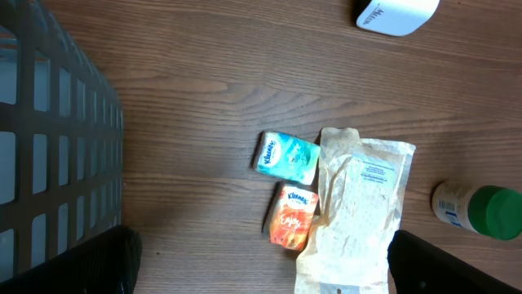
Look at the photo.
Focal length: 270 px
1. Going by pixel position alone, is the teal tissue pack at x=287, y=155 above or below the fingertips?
above
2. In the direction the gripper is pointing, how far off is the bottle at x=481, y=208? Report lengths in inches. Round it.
approx. 8 in
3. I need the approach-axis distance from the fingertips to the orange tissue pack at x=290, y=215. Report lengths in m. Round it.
approx. 0.19 m
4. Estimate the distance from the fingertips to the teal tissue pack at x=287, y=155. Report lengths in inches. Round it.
approx. 9 in
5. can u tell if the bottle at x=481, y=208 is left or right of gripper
right
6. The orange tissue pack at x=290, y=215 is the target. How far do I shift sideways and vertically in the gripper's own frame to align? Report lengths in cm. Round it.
right: 4 cm and down: 15 cm
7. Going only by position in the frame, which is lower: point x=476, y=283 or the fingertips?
point x=476, y=283
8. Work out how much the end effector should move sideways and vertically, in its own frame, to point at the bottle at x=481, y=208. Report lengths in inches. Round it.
right: 11 in and down: 6 in
